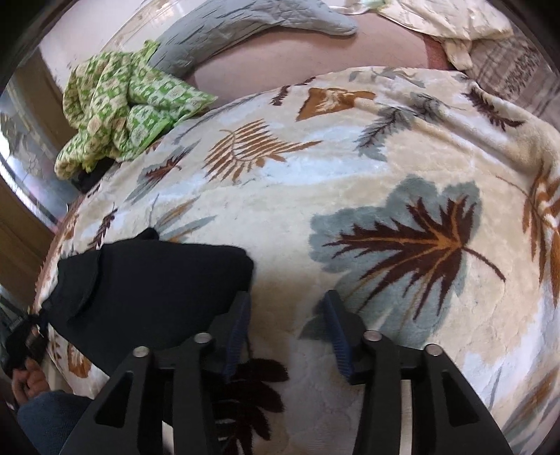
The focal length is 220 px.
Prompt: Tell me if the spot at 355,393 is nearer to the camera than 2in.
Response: No.

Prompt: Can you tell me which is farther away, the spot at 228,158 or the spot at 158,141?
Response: Comparing the spot at 228,158 with the spot at 158,141, the object at greater depth is the spot at 158,141.

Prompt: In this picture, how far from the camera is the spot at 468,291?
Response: The camera is separated from the spot at 468,291 by 3.6in.

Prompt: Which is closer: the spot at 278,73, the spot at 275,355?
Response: In this photo, of the spot at 278,73 and the spot at 275,355, the one closer to the camera is the spot at 275,355.

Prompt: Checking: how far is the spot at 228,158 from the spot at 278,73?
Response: A straight line from the spot at 228,158 to the spot at 278,73 would be 13.6in long.

